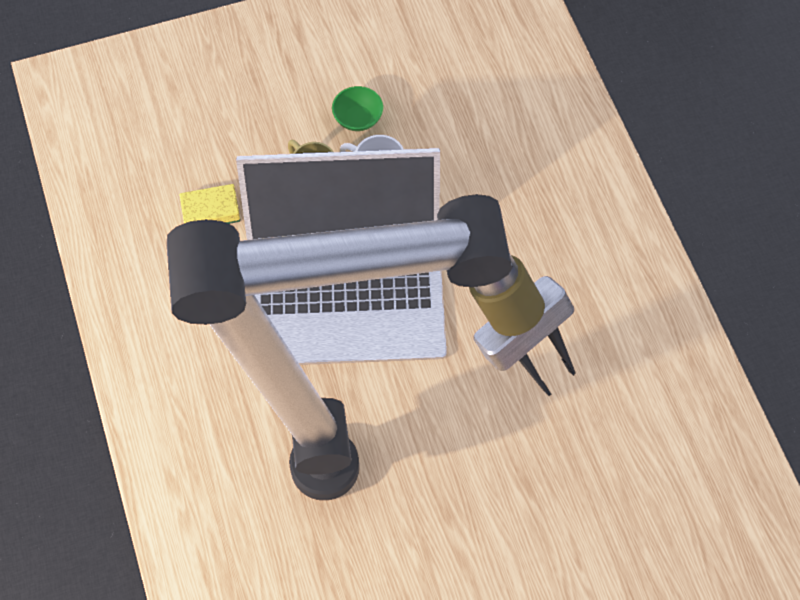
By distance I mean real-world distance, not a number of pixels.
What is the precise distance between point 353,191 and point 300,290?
17.7cm

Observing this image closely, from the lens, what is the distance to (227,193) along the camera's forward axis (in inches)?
85.89

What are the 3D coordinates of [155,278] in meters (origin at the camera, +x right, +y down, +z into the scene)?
(-0.384, -0.034, 2.146)

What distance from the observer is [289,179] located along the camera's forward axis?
2.054 m

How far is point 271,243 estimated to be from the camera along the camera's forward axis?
144.6 cm

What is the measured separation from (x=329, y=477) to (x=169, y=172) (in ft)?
1.985

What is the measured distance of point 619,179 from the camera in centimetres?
222.4

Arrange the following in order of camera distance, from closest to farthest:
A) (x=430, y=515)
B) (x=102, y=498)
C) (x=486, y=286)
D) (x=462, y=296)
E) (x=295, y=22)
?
(x=486, y=286) → (x=430, y=515) → (x=462, y=296) → (x=295, y=22) → (x=102, y=498)

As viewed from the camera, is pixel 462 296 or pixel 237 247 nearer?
pixel 237 247

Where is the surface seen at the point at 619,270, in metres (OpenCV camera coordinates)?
(0.345, -0.046, 2.149)

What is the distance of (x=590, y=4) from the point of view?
3262 millimetres

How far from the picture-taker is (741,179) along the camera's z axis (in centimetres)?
304.4

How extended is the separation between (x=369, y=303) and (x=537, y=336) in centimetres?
44.6

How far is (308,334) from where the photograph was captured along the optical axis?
2088 mm

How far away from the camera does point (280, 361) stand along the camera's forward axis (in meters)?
1.602

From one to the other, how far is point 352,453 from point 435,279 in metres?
0.321

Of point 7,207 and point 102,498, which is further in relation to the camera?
point 7,207
